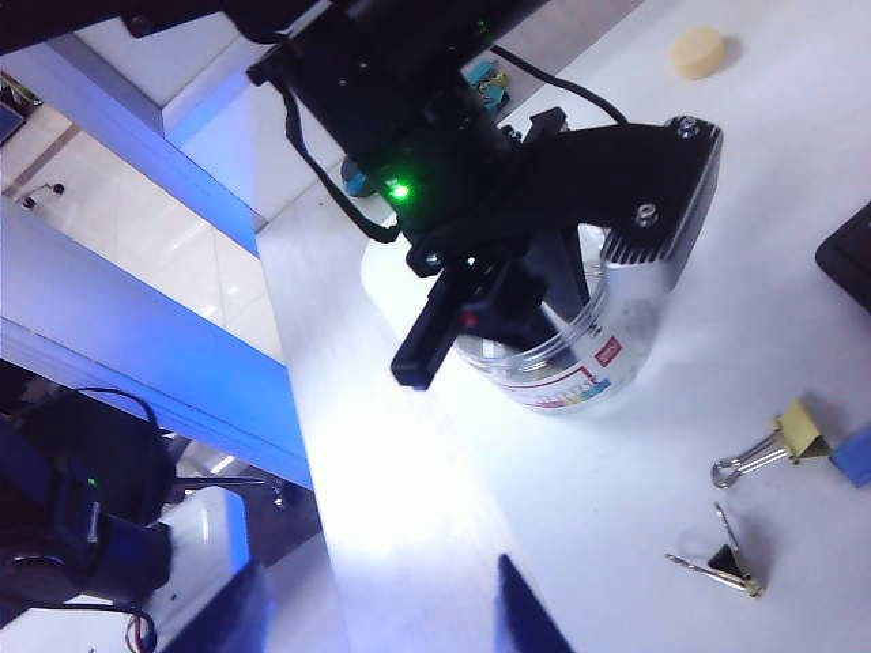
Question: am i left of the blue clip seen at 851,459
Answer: Yep.

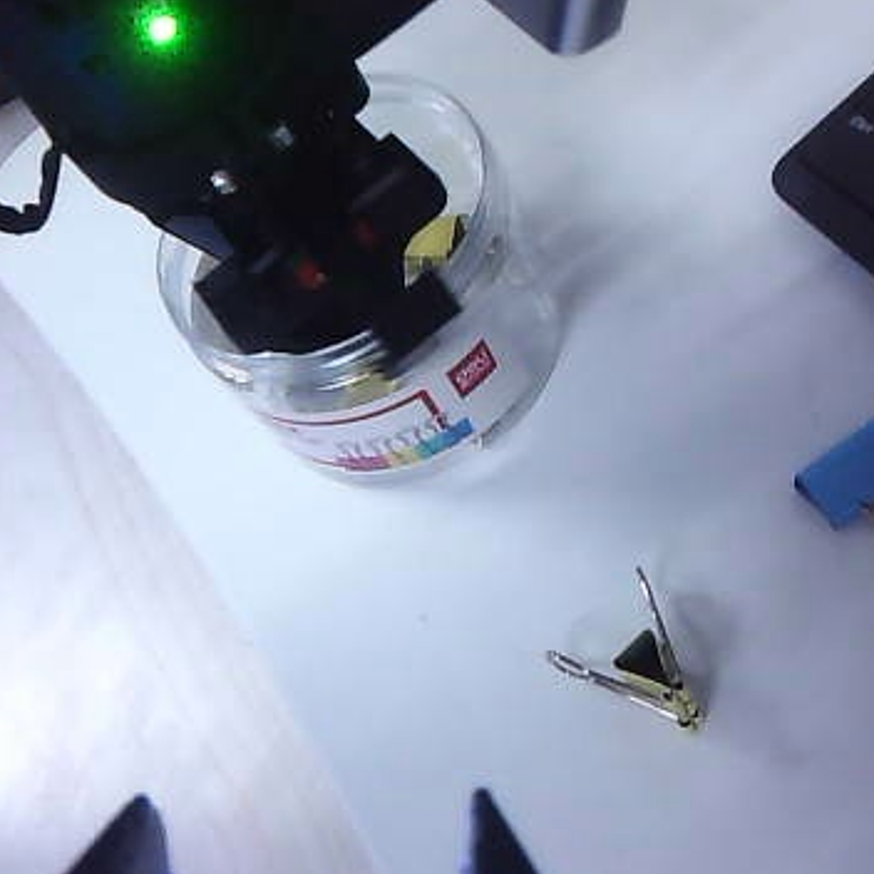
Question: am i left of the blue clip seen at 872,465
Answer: Yep.

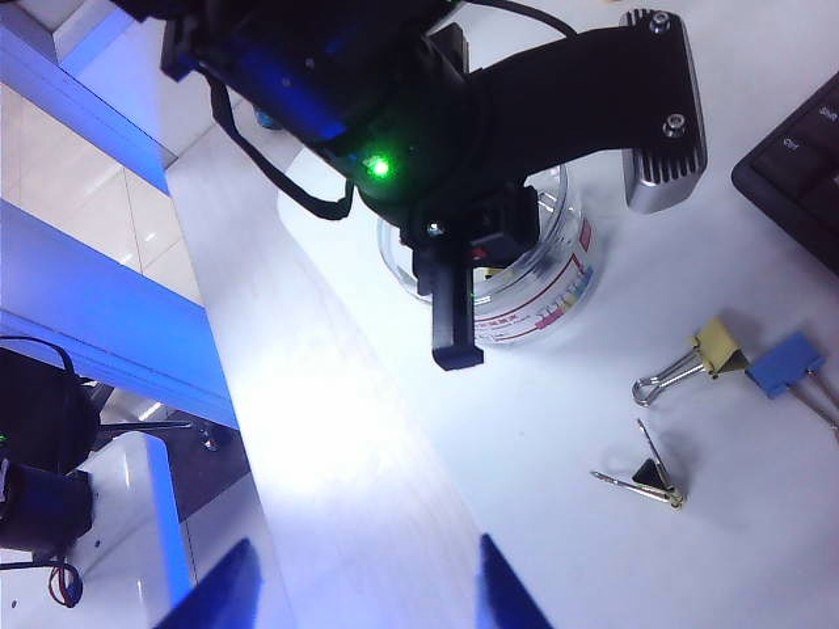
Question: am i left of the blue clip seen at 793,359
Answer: Yep.

